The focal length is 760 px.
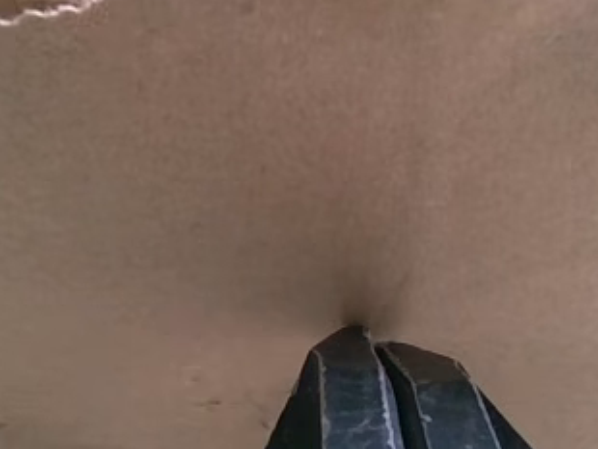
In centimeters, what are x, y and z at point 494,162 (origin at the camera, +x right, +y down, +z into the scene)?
(2.1, -0.7, 8.3)

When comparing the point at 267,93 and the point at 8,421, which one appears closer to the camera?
the point at 267,93

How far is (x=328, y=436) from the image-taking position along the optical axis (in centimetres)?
6.6

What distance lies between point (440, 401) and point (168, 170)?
0.036 metres

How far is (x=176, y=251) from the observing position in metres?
0.087

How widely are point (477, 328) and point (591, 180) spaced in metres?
0.026

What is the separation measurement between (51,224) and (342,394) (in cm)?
3.6

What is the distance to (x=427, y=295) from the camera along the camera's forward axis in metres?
0.096

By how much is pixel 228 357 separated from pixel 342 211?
0.092 feet

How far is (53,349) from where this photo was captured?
0.097 m

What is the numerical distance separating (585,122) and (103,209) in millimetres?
52

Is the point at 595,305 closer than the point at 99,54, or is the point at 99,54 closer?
the point at 99,54

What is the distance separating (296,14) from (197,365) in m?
0.051

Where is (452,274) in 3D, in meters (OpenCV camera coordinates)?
(0.019, 0.006, 0.094)

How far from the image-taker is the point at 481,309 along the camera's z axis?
0.098 m

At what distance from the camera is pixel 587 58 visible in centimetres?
7.5

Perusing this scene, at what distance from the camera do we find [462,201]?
0.086 m

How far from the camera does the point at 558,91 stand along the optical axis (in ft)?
0.254

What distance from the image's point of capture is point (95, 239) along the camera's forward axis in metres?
0.084

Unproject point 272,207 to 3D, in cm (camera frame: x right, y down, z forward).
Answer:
(-0.3, -0.2, 8.4)
